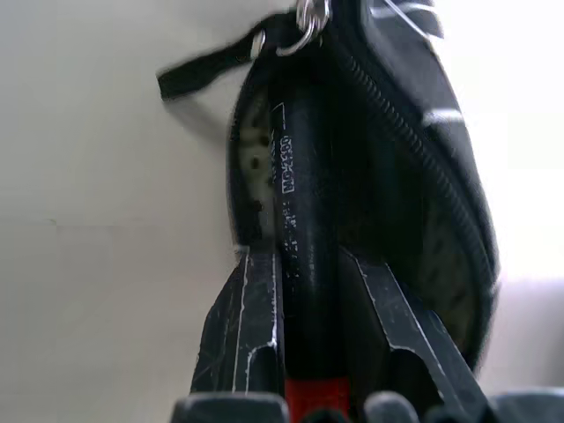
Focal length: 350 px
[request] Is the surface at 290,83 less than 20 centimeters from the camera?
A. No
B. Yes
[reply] B
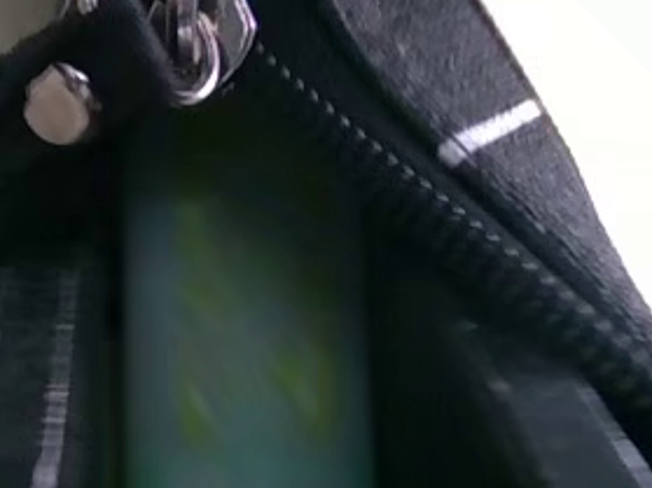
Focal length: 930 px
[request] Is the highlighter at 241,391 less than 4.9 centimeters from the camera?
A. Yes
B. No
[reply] B
